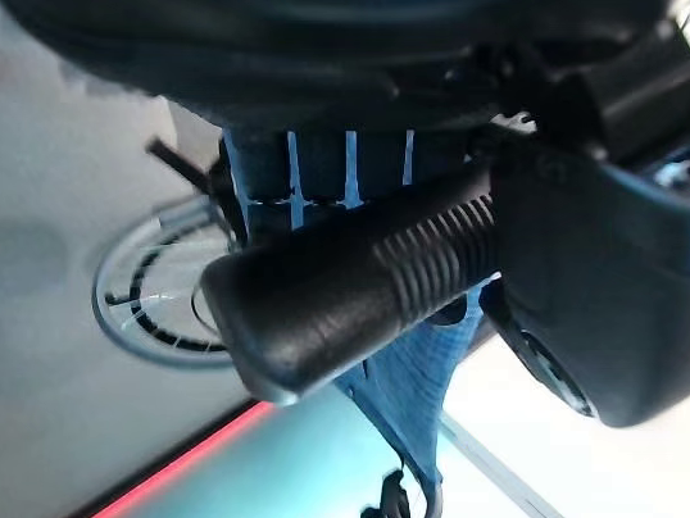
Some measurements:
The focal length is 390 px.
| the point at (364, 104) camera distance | 63 millimetres |
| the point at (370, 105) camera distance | 63 millimetres |
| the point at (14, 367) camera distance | 857 millimetres |
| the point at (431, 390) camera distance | 191 millimetres |
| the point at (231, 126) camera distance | 77 millimetres |
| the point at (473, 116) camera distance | 66 millimetres |
